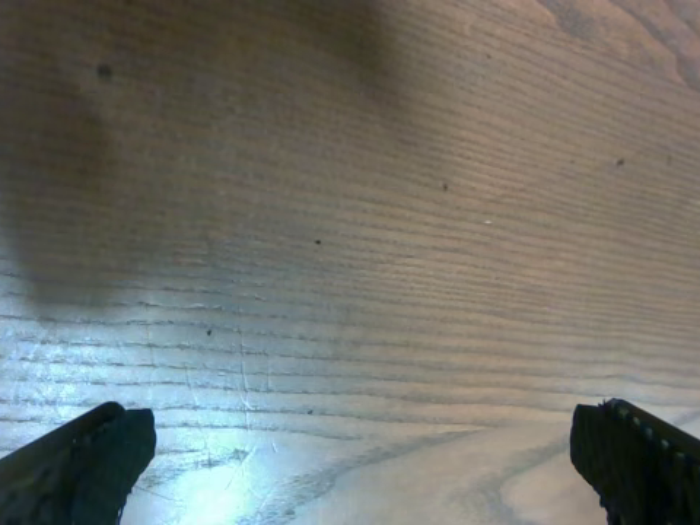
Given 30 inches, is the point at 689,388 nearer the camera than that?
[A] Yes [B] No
A
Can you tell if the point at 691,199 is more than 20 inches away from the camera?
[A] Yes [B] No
B
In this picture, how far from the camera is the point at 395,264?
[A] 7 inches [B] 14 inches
A
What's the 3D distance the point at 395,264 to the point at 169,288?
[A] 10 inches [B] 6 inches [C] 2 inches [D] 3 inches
D
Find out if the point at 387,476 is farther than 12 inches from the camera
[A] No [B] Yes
A
